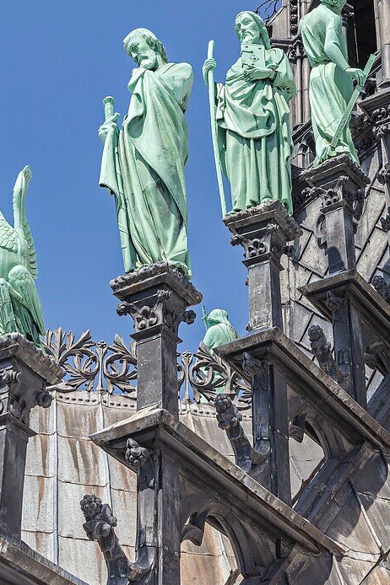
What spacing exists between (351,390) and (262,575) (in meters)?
3.51

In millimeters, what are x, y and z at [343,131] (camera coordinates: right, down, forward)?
(1880, -2040, 19429)

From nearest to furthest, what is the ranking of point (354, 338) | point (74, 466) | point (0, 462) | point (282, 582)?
point (0, 462) < point (282, 582) < point (354, 338) < point (74, 466)

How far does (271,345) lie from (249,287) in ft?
3.13

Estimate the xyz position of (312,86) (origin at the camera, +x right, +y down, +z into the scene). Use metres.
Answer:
(1.55, -2.72, 20.21)

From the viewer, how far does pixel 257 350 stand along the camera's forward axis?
51.2 feet

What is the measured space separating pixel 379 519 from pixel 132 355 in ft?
24.5

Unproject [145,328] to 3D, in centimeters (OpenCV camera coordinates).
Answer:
(-46, 33, 1421)

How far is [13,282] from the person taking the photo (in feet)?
42.7

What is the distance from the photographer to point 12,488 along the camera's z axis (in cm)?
1175

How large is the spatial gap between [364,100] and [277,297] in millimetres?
6680

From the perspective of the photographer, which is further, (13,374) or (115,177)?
(115,177)

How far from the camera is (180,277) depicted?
14.3 m

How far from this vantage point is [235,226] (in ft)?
54.5

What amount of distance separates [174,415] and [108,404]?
8.91 metres

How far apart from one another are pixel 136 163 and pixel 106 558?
4.46 meters

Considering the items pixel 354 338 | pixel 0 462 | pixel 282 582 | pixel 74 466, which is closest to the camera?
pixel 0 462

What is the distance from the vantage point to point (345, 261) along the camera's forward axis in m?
18.2

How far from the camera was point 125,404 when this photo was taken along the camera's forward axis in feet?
73.1

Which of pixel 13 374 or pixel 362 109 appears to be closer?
pixel 13 374

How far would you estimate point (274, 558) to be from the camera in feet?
47.4

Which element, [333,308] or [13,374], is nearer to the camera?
[13,374]

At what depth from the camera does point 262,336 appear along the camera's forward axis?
1549 cm
